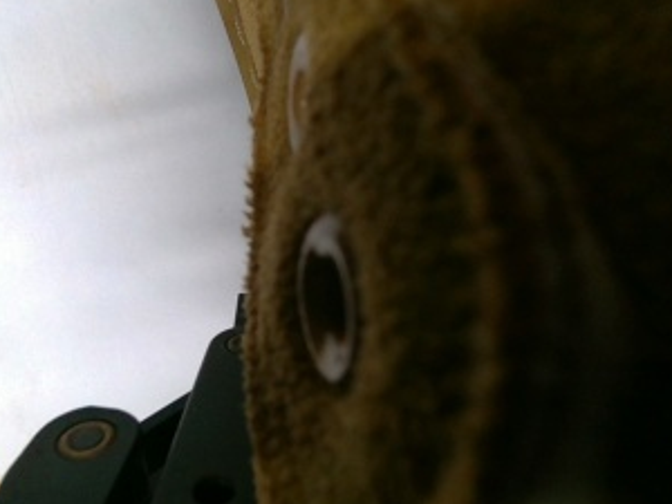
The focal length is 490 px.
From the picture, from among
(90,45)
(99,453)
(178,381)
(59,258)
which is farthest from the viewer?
(178,381)

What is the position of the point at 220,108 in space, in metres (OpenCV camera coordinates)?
(-0.037, -0.046, 0.152)

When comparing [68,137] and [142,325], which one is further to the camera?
[142,325]

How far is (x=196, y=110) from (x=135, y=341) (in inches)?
3.42

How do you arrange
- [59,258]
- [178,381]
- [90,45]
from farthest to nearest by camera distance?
[178,381], [59,258], [90,45]

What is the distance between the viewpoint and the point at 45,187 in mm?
151

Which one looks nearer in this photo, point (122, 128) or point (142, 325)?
point (122, 128)

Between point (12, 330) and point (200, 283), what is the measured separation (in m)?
0.07

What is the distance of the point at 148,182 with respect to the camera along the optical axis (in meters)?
0.16

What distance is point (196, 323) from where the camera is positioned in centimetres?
17.4

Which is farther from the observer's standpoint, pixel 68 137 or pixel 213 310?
pixel 213 310

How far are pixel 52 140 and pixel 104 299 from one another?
57 millimetres

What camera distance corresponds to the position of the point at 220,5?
142mm

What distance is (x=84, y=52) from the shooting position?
14.0cm

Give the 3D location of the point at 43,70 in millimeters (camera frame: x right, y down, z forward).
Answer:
(-91, -56, 140)

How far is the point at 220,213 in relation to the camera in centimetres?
16.3

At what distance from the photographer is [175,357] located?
17.8 centimetres

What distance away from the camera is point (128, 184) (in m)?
0.15

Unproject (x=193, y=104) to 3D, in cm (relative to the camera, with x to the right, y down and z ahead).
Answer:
(-4.5, -4.7, 15.0)

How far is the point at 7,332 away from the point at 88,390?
0.04m

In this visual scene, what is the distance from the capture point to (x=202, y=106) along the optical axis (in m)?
0.15

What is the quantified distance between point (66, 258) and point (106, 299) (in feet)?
0.07

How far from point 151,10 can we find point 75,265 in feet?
0.29
